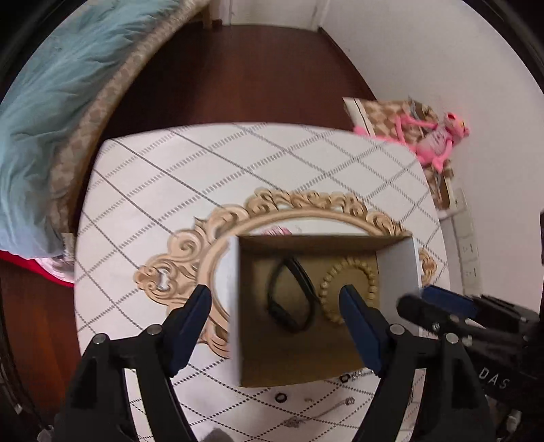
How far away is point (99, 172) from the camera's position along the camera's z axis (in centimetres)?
22.4

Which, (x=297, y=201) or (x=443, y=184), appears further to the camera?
(x=443, y=184)

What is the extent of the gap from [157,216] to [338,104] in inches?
44.65

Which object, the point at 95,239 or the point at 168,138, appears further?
the point at 168,138

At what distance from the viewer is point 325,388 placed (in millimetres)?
190

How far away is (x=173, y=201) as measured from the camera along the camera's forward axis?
0.23 m

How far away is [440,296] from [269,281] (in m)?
0.17

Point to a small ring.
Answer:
(281, 397)

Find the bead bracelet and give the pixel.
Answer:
[372,281]

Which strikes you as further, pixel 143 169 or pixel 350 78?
pixel 350 78

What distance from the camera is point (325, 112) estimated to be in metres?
0.93

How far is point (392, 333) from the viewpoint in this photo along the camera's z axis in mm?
70

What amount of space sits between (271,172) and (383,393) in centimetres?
25.1

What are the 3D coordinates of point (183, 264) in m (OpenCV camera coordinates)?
(-0.099, 0.036, 0.212)

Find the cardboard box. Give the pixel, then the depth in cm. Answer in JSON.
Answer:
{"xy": [299, 354], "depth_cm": 20.0}

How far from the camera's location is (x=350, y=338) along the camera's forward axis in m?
0.21

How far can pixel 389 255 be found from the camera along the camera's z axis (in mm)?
216

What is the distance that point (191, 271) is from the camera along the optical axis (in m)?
0.21

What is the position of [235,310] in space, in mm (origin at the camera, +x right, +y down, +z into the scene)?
(-28, 57, 142)

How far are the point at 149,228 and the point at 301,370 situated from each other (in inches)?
8.72

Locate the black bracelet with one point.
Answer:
[289, 295]
